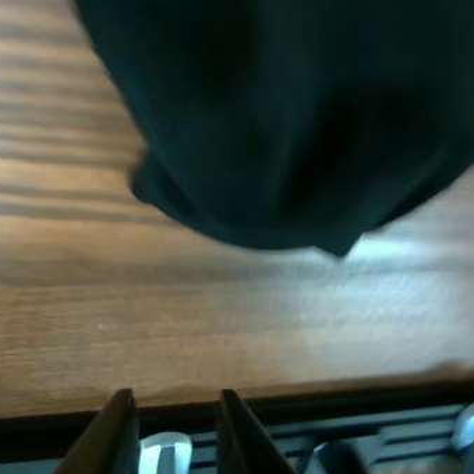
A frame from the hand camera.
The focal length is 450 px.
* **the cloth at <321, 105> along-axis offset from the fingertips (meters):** 0.11
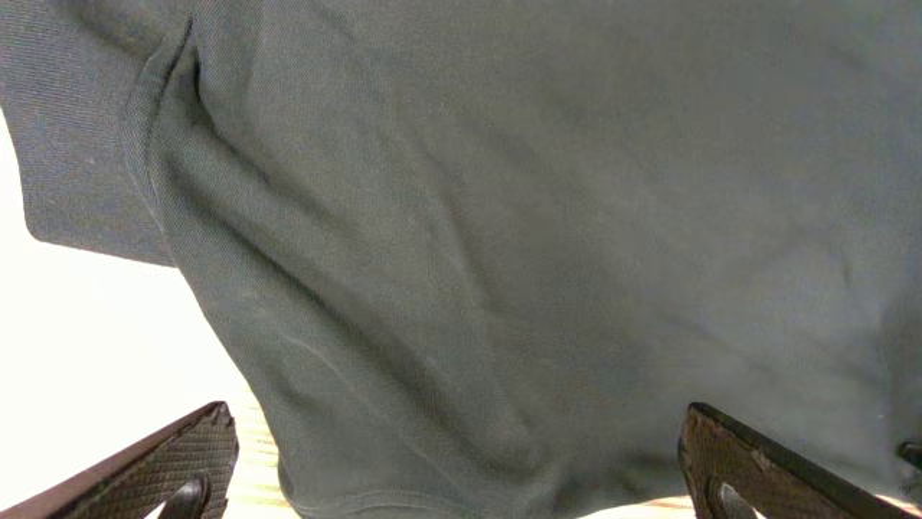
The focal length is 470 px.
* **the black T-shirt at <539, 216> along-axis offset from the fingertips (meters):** 0.16
